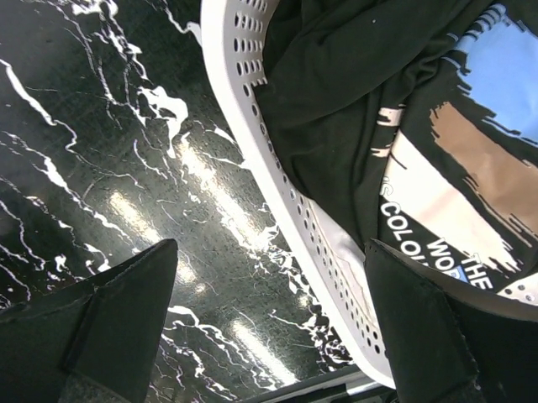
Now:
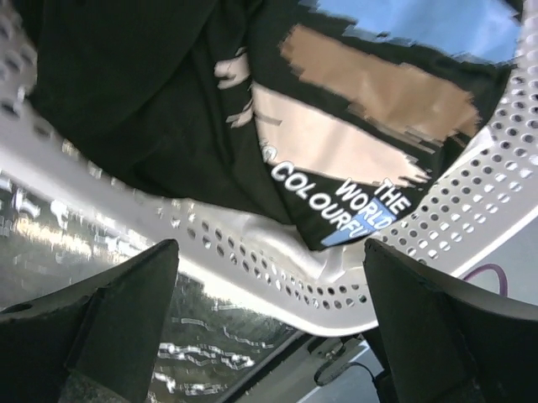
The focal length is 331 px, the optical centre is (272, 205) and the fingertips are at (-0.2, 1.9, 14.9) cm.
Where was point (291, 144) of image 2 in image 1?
[406, 190]
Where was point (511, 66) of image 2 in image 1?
out of view
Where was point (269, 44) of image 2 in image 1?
[422, 108]
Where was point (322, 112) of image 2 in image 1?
[440, 174]
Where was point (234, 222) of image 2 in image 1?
[334, 235]
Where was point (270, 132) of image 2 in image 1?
[394, 173]
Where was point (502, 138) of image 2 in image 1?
out of view
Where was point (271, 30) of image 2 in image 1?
[428, 99]
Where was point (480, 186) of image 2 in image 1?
out of view
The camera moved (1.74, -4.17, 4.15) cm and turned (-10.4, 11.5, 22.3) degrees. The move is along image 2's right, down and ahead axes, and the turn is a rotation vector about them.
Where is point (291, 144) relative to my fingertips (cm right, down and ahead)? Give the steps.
Same point in image 1: (406, 190)
Lens distortion: small
With the camera's turn undone = (406, 190) rotated by (10.4, -11.5, -22.3) degrees = (312, 96)
Disparity in y = 96 - 144 = -48 px
Pixels from centre = 96 - 205 = -109 px
Depth = (focal length × move down - pixels from centre × move ahead) / disparity = (331 × (-4.17) - (-109) × 4.15) / (-48) = (-1380.27 - (-452.35)) / (-48) = -927.92 / (-48) = 19.3 cm
Right of the camera = (x - centre x) × depth / focal length = (291 - 272) × 19.3 / 331 = 1.1 cm
Down from the camera = (y - centre y) × depth / focal length = (144 - 205) × 19.3 / 331 = -3.6 cm
From the fingertips = (right, down, depth) - fingertips = (1.1, -3.6, 19.3) - (-0.2, 1.9, 14.9) = (1.3, -5.5, 4.4) cm
Between the fingers? no
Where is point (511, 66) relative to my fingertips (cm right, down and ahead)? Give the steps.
Same point in image 1: out of view, so can't triangulate
Estimated depth ≈ 21.5 cm
Right of the camera ≈ 15.8 cm
Down from the camera ≈ -9.2 cm
From the fingertips = (right, down, depth) - fingertips = (15.8, -9.2, 21.5) - (-0.2, 1.9, 14.9) = (16.0, -11.1, 6.6) cm
Between the fingers? no
